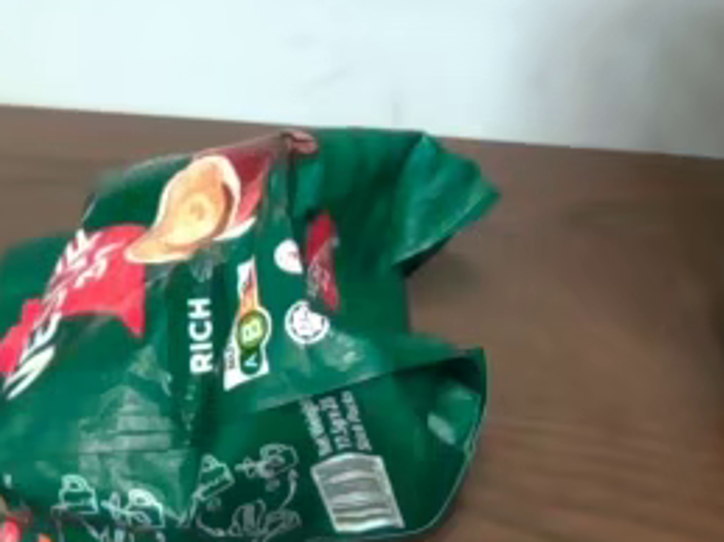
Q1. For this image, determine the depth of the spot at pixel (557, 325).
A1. Somewhere near 44 cm.

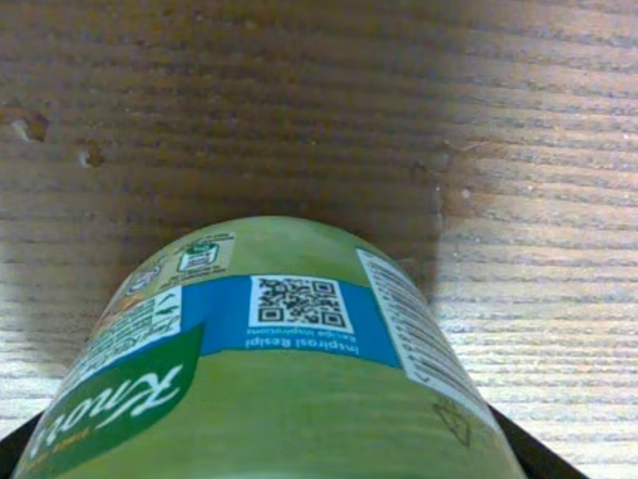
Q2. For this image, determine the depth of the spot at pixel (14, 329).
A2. Somewhere near 9 cm.

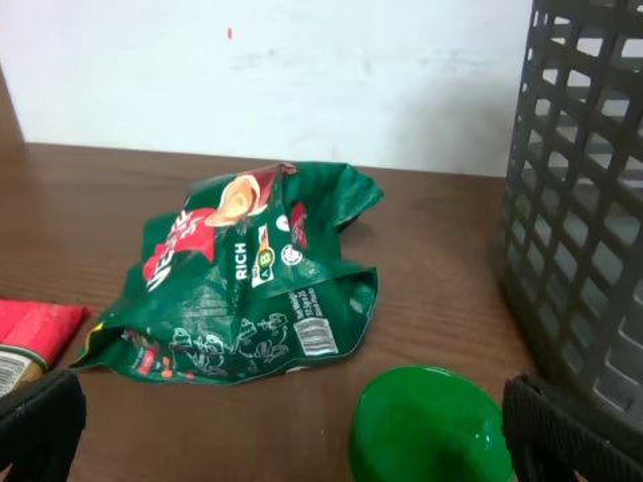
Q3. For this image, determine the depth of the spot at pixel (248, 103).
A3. Somewhere near 59 cm.

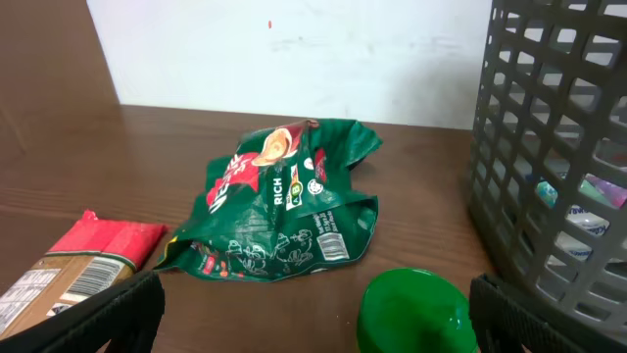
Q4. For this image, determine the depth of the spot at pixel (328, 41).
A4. Somewhere near 55 cm.

